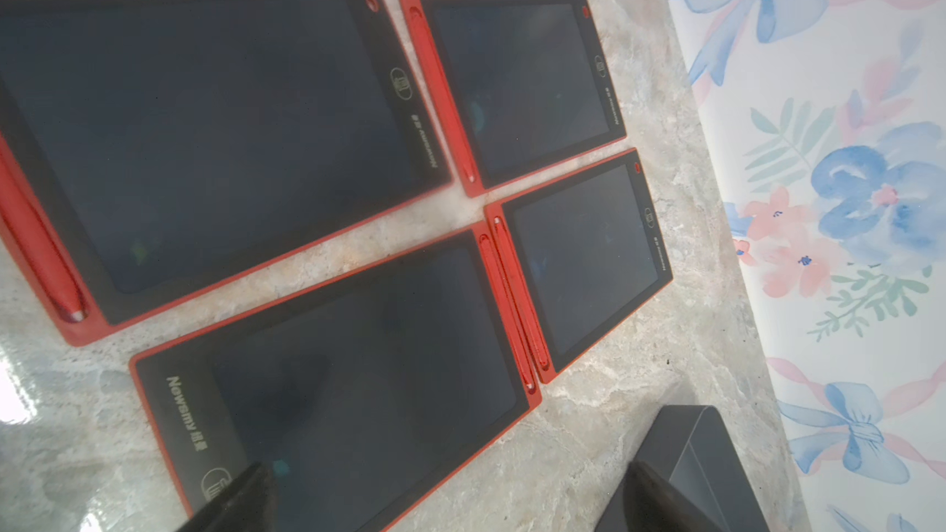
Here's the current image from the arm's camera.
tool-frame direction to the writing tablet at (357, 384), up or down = down
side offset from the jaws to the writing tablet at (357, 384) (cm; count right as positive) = -5.7
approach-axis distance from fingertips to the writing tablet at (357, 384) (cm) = 10.8
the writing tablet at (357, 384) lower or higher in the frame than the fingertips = higher
